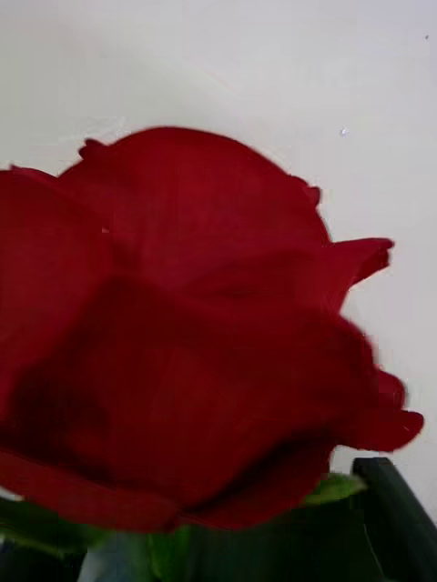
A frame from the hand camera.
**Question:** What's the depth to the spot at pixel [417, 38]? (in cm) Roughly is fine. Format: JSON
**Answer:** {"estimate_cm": 11}

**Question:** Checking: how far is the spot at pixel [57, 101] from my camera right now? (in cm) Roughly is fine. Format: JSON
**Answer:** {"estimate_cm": 9}

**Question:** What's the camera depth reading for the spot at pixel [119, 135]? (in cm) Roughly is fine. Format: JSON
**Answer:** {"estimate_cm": 10}

